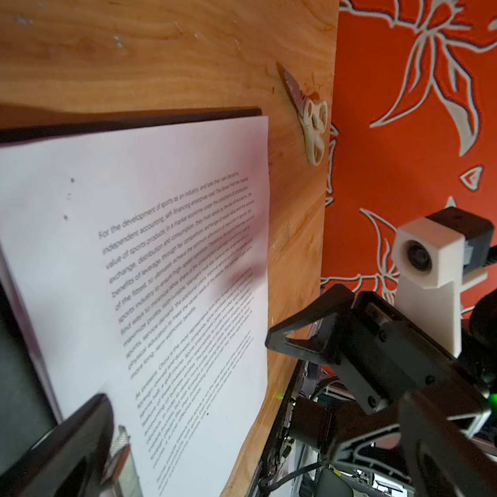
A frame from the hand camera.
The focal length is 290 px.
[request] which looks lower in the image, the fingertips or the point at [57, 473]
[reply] In the image, the point at [57, 473] appears lower than the fingertips.
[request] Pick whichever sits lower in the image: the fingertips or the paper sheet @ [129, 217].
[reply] In the image, the fingertips appear lower than the paper sheet @ [129, 217].
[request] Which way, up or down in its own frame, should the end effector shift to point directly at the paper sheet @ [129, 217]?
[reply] Move up.
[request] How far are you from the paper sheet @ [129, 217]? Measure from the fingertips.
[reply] About 8.8 centimetres straight-line.
